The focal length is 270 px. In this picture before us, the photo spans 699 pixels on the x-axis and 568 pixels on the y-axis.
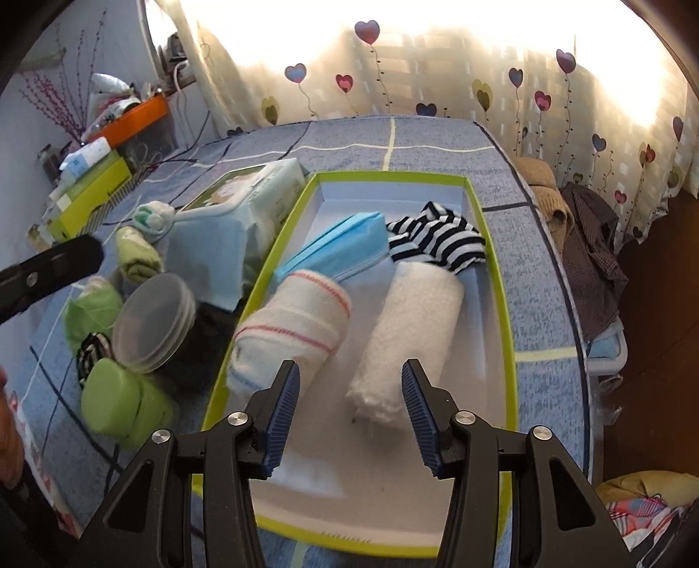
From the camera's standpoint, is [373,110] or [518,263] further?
[373,110]

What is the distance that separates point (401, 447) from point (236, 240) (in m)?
0.161

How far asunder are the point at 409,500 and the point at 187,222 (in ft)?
0.751

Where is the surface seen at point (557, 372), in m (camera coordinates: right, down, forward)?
(0.134, 0.048, 0.129)

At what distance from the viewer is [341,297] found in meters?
0.149

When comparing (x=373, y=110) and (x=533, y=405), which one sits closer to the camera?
(x=533, y=405)

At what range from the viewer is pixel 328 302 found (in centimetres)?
14.4

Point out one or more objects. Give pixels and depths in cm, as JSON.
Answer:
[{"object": "green-rimmed box", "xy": [477, 349], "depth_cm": 15.5}, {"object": "blue face mask", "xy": [341, 254], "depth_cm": 17.7}, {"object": "white towel roll", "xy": [415, 332], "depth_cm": 14.3}, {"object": "black-and-white striped cloth", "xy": [437, 245], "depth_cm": 17.3}, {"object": "red-striped cloth roll", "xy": [293, 332], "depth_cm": 13.1}]

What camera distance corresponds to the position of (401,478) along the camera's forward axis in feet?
0.385

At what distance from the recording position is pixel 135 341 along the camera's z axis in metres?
0.127

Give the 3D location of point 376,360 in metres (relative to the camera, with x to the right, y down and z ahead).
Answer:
(0.015, 0.033, 0.139)

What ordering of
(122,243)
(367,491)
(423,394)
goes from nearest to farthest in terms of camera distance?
1. (423,394)
2. (367,491)
3. (122,243)

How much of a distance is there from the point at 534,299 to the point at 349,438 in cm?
15.9

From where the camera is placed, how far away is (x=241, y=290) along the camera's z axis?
0.541 ft

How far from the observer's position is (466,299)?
176 mm

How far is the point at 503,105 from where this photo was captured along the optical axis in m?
0.390

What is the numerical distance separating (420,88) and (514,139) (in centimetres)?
24.1

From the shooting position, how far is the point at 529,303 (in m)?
0.164
